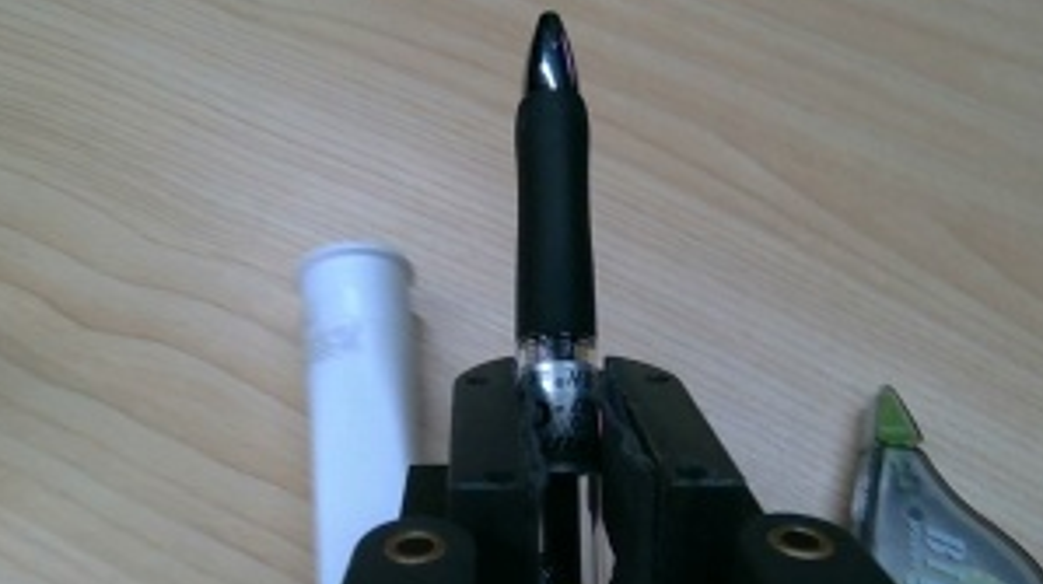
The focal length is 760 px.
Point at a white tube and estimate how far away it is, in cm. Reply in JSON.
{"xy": [358, 407], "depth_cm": 14.9}
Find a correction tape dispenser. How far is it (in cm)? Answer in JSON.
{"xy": [957, 561], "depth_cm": 14.1}
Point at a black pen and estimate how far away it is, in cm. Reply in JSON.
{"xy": [554, 211], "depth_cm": 9.6}
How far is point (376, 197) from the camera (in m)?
0.198
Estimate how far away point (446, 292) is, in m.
0.185
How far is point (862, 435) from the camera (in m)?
0.165
